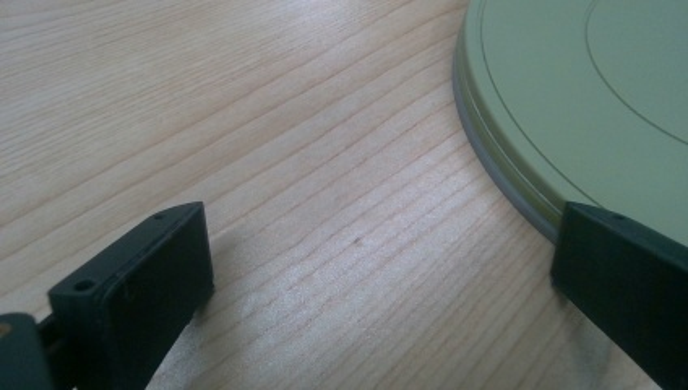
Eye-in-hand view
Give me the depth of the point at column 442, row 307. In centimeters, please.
9.3cm

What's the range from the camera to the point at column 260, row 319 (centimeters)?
9.1cm

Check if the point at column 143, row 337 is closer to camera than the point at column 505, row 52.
yep

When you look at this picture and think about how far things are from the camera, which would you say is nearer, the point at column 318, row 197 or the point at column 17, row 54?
the point at column 318, row 197

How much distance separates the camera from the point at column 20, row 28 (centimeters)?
13.9cm

